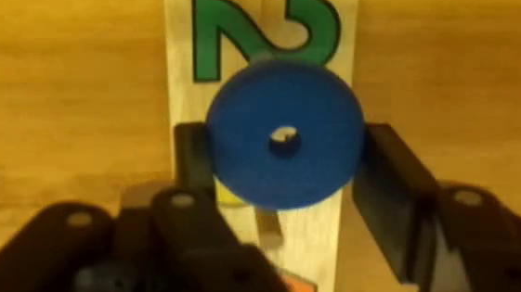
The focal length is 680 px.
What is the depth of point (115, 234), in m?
0.121
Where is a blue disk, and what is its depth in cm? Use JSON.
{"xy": [281, 97], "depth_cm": 16.0}
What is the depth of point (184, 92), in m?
0.208
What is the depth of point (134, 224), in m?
0.126
